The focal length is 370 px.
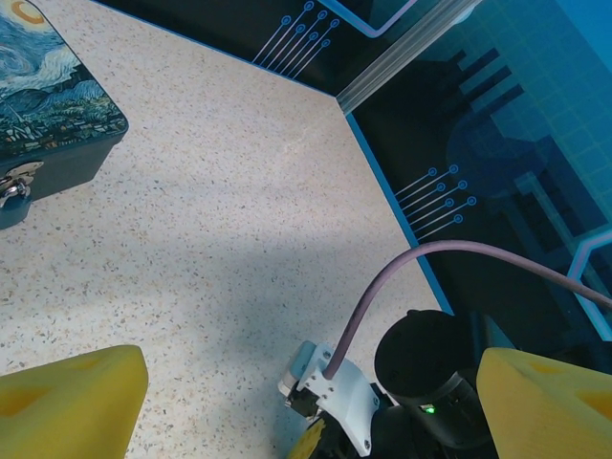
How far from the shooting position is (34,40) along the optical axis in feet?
0.885

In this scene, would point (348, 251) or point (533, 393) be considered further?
point (348, 251)

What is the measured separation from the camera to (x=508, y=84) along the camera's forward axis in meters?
0.676

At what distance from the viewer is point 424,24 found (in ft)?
2.422

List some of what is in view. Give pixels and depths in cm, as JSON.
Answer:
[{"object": "padlock", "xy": [12, 185], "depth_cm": 24.2}]

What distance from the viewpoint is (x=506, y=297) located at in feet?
2.269

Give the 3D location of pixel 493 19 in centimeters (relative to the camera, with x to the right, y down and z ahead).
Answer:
(35.0, -39.0, 68.6)

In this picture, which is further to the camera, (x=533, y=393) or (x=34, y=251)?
(x=34, y=251)

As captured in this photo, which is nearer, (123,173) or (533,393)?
(533,393)

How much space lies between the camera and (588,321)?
2.015ft

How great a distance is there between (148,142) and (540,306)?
682mm

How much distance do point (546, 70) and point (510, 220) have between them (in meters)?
0.266

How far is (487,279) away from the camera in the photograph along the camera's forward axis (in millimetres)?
711

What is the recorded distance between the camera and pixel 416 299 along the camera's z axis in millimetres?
650

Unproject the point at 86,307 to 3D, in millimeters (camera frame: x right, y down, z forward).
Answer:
(-167, 60, 281)

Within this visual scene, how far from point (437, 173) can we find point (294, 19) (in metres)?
0.402

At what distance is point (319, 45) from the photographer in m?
0.700

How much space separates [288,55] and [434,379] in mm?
648
